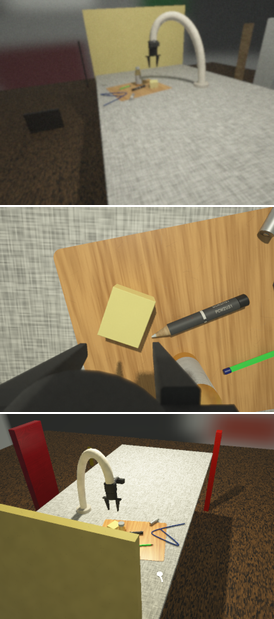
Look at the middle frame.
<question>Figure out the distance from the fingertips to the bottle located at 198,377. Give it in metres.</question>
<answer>0.12 metres</answer>
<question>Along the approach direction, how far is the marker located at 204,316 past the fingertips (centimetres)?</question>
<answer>12 centimetres</answer>
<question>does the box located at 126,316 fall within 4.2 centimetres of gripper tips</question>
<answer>No</answer>
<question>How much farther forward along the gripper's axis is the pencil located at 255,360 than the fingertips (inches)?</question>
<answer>5 inches</answer>
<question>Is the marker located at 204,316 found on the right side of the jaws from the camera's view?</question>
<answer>Yes</answer>
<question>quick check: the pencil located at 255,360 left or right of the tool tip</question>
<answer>Right</answer>
